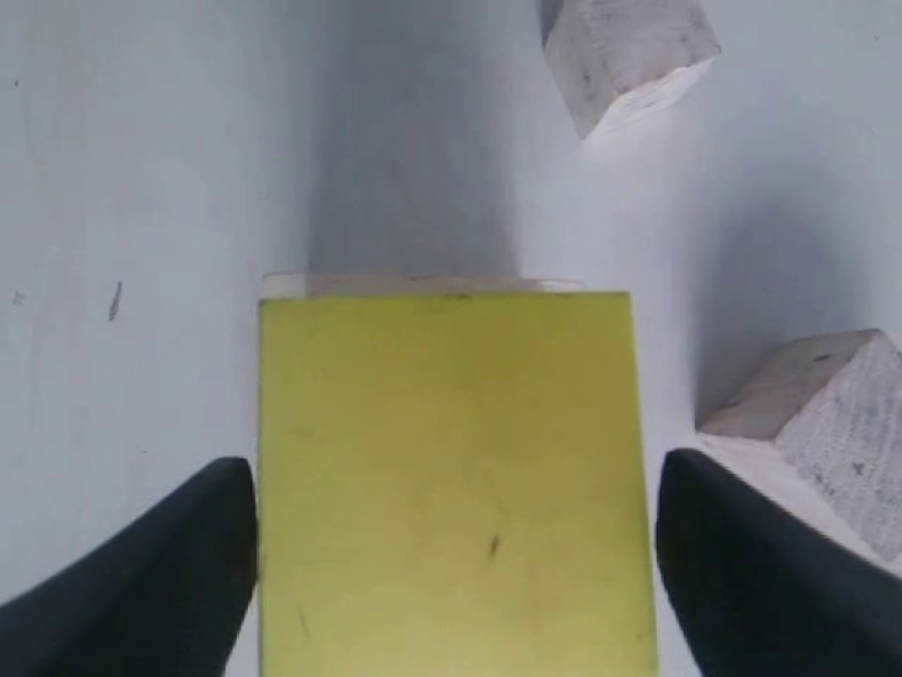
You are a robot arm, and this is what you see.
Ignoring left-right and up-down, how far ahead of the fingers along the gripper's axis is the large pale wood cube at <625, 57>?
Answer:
~0.142 m
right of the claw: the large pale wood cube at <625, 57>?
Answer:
Yes
